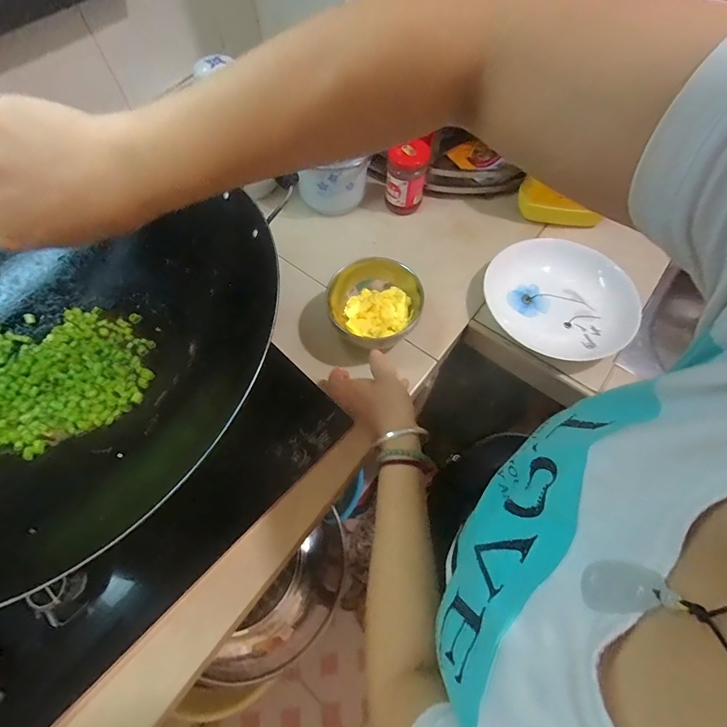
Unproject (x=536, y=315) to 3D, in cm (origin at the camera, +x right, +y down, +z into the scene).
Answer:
(24.7, -7.0, 54.4)

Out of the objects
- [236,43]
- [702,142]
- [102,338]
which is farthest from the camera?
[236,43]

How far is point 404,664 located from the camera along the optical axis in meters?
0.296

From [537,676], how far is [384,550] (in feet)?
0.605

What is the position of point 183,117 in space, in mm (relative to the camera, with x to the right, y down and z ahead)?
(-94, -130, 192)

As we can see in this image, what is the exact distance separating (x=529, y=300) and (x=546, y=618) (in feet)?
1.497

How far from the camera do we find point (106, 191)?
0.643 feet

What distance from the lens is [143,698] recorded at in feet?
1.174

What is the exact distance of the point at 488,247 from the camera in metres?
0.624

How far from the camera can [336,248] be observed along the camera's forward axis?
2.037 feet

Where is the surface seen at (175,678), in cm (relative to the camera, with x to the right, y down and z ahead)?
(-18.0, 29.9, 36.8)

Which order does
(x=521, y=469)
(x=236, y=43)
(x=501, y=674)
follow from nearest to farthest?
(x=501, y=674) < (x=521, y=469) < (x=236, y=43)

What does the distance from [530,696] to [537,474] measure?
0.112 m

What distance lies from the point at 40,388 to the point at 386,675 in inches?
16.55

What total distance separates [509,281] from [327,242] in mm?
293

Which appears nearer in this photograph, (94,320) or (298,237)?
(94,320)

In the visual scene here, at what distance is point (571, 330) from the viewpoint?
0.534 m

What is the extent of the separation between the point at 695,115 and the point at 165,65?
695mm

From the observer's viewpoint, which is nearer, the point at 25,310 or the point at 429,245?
the point at 25,310

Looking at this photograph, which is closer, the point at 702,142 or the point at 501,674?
the point at 702,142

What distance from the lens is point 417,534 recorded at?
35.2cm

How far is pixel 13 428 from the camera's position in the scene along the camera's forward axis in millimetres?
366

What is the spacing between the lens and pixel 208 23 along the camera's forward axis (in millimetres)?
555
